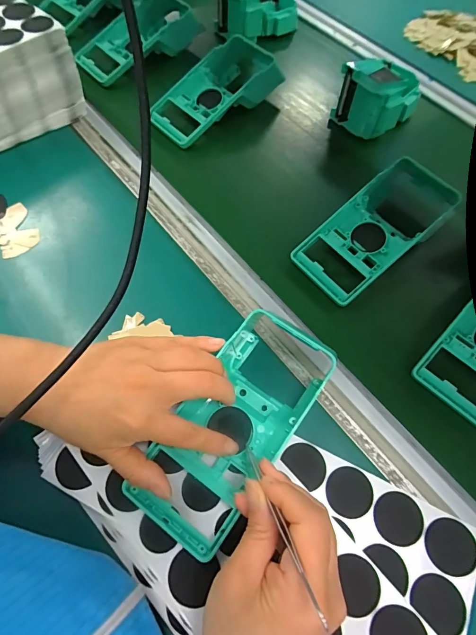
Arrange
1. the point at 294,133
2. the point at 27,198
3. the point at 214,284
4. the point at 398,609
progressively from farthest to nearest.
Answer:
the point at 294,133 > the point at 27,198 > the point at 214,284 > the point at 398,609

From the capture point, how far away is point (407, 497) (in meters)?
0.271

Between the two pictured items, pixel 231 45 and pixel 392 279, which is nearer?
pixel 392 279

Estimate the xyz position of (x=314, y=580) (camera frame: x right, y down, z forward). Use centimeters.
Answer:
(3.7, 12.8, 17.8)

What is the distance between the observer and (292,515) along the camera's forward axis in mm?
196

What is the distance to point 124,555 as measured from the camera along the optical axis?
264 mm

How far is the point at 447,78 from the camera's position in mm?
560

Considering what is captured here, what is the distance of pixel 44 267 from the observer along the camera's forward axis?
1.235ft

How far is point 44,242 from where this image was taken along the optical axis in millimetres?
392

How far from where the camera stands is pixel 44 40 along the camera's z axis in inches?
16.00

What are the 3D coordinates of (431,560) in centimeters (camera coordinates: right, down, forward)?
(13.4, 16.9, 25.4)

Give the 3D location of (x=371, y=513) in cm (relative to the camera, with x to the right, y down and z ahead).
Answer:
(9.8, 14.3, 26.8)

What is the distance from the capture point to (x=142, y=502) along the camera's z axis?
262 millimetres

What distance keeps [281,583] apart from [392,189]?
0.412 metres

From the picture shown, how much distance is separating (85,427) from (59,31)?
1.447 feet

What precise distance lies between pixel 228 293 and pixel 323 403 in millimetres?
140

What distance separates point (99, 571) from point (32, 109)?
0.490 metres

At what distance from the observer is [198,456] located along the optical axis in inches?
10.64

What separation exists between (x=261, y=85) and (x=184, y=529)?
51.0 centimetres

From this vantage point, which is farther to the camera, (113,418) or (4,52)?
(4,52)

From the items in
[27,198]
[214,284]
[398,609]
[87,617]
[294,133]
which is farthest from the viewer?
[294,133]

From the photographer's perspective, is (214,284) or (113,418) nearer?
(113,418)

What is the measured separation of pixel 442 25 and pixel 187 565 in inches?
32.42
